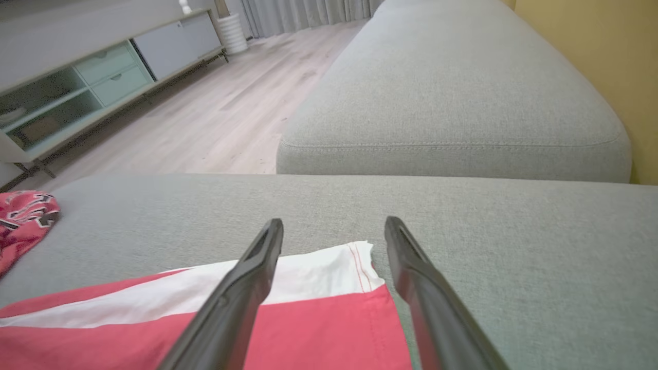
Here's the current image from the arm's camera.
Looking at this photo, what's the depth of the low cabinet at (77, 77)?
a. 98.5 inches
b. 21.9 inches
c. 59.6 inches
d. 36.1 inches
c
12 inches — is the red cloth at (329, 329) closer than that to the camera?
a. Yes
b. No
a
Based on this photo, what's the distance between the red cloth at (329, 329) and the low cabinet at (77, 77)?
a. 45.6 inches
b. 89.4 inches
b
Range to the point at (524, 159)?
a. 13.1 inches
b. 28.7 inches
a
